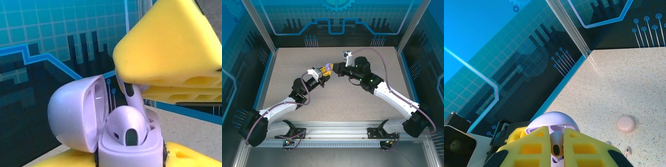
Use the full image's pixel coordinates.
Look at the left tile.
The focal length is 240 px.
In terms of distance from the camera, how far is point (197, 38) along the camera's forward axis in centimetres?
7.1

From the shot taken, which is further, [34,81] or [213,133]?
[213,133]

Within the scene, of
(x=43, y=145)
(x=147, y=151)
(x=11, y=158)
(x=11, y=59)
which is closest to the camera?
(x=147, y=151)

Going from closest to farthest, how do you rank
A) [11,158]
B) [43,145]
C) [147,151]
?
[147,151] < [11,158] < [43,145]

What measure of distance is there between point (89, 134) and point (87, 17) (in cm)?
65.2

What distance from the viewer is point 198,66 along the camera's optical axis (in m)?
0.071

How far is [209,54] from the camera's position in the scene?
0.227 ft

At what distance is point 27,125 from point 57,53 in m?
0.198

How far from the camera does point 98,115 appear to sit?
8.2 centimetres

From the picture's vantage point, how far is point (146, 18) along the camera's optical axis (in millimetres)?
82

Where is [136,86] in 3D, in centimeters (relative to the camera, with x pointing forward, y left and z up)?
(8.9, -0.9, -0.1)

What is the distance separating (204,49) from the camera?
0.070m

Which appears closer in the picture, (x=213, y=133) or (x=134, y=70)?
(x=134, y=70)

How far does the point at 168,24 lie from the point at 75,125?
4.3cm

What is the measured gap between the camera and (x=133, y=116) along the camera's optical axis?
7.4 centimetres

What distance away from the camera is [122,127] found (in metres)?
0.073

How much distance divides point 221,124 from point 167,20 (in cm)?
72.7

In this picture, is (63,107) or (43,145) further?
(43,145)

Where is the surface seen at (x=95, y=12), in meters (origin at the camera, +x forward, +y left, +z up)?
(0.706, 0.045, 0.215)

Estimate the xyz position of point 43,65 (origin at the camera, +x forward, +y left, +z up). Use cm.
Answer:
(61.9, 17.1, 4.6)

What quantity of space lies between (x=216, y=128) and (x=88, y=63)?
0.423 m

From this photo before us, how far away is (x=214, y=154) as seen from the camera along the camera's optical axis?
1.882ft
